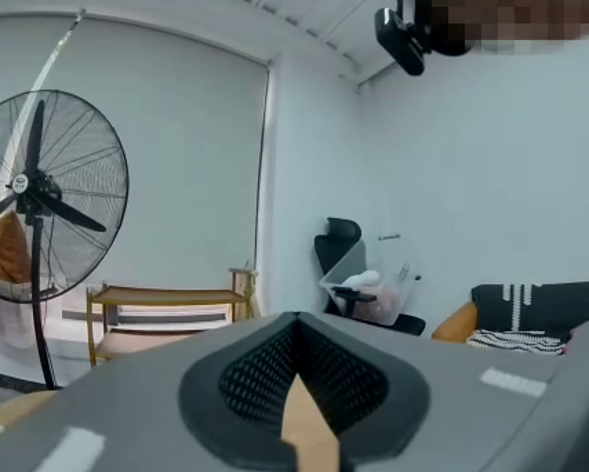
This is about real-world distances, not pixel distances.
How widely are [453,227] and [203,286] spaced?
1778 millimetres

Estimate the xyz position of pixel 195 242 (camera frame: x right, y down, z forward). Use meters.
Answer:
(-0.625, 0.048, 1.247)

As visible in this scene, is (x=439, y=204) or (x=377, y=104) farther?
(x=377, y=104)

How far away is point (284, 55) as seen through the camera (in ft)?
4.619

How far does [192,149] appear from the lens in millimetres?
1225

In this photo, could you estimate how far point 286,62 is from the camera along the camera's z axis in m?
1.413

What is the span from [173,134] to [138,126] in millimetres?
233

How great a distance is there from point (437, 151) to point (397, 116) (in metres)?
0.558

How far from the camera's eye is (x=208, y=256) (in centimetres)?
129.6

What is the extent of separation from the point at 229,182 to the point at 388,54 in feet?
6.417

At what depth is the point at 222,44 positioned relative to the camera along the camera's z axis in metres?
1.254

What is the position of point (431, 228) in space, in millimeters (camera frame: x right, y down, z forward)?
(1057, -39, 1448)

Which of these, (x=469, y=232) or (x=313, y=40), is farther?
(x=313, y=40)

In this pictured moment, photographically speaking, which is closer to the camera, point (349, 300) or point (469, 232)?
point (349, 300)

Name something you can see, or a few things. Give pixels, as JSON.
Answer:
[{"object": "fan", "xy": [33, 203]}]

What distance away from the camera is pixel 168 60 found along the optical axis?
1078mm

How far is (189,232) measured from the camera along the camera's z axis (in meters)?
1.229

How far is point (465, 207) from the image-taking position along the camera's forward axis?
1237 millimetres
